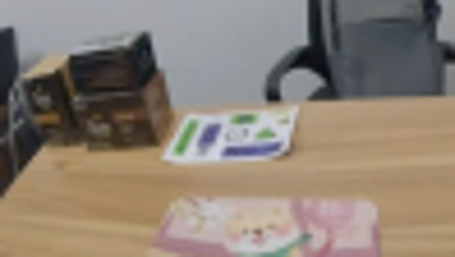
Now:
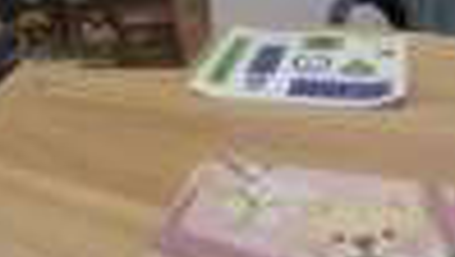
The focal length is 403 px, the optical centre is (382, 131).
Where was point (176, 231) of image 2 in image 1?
[163, 237]
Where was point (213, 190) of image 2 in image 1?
[181, 214]
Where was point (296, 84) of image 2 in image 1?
[227, 150]
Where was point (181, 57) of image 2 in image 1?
[155, 139]
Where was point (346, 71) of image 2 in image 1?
[258, 136]
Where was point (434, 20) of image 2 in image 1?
[353, 77]
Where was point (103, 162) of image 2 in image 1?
[117, 208]
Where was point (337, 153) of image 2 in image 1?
[248, 188]
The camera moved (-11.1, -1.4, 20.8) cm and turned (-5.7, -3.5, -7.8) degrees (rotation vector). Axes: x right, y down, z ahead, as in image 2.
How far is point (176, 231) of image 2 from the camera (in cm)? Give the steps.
In image 1: (163, 237)
Lens distortion: too large to triangulate
Depth by eye ≈ 21.8 cm
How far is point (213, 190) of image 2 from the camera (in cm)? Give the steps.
In image 1: (181, 214)
Lens distortion: too large to triangulate
Depth by eye ≈ 24.8 cm
